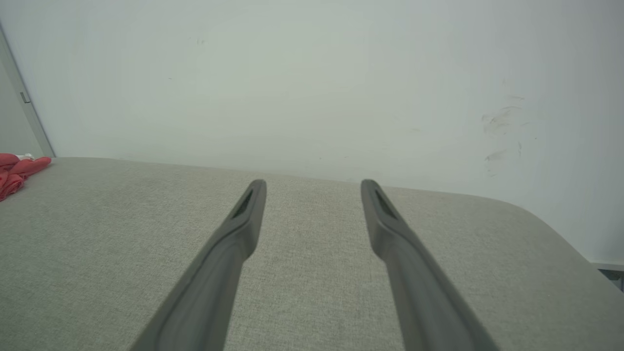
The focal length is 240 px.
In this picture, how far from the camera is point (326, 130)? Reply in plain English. Maybe 24.5 inches.
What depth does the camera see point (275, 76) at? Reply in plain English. Approximately 23.1 inches.
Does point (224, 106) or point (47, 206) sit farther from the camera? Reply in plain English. It's point (224, 106).
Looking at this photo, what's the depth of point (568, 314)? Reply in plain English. It's about 8.7 inches away.
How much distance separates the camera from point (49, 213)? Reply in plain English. Somewhere near 12.8 inches.
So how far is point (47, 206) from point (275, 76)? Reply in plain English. I get 19.3 inches.
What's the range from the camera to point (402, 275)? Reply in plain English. 2.6 inches from the camera.
